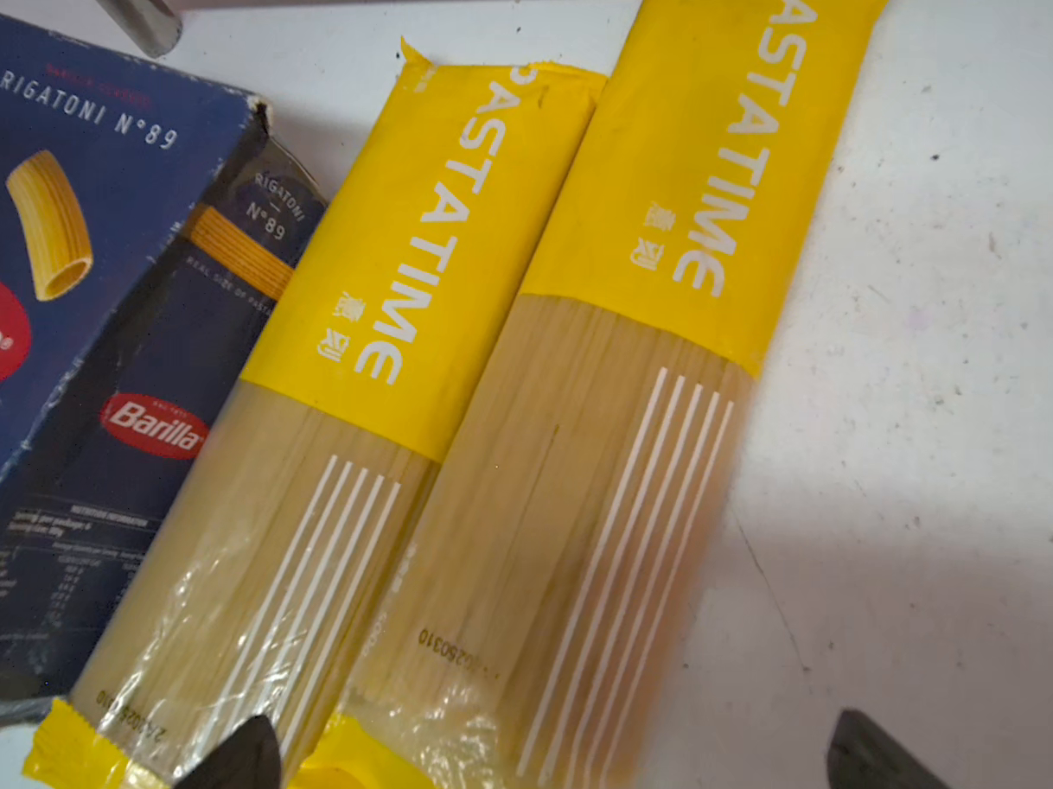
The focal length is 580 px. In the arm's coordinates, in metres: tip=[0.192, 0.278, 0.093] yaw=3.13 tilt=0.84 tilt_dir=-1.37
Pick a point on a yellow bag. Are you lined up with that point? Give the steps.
Yellow bag: at (476, 754)
Going straight down, the gripper lands at: (589, 704)
Error right in the picture ≈ -0.028 m
Error up in the picture ≈ -0.011 m
Picture right, in the arm's axes = (cos(yaw), sin(yaw)) = (cos(3.13), sin(3.13)) = (-1.000, 0.012)
Picture up, in the arm's axes = (-sin(yaw), cos(yaw)) = (-0.012, -1.000)
Move = error right * picture right + error up * picture up = -0.028 * (-1.000, 0.012) + (-0.011) * (-0.012, -1.000) = (0.028, 0.011) m
Goal = tip + move = (0.192, 0.278) + (0.028, 0.011) = (0.220, 0.289) m
Length of the move = sqrt(0.028^2 + 0.011^2) = 0.030 m
Lined up (within 0.02 m)? 0.030 >= 0.02, so no
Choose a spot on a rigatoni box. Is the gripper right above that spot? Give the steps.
Rigatoni box: at (3, 326)
Going straight down, the gripper lands at: (589, 704)
Error right in the picture ≈ -0.164 m
Error up in the picture ≈ 0.097 m
Picture right, in the arm's axes = (cos(yaw), sin(yaw)) = (cos(3.13), sin(3.13)) = (-1.000, 0.012)
Picture up, in the arm's axes = (-sin(yaw), cos(yaw)) = (-0.012, -1.000)
Move = error right * picture right + error up * picture up = -0.164 * (-1.000, 0.012) + 0.097 * (-0.012, -1.000) = (0.163, -0.099) m
Goal = tip + move = (0.192, 0.278) + (0.163, -0.099) = (0.355, 0.179) m
Length of the move = sqrt(0.163^2 + (-0.099)^2) = 0.191 m
Lined up (within 0.02 m)? 0.191 >= 0.02, so no
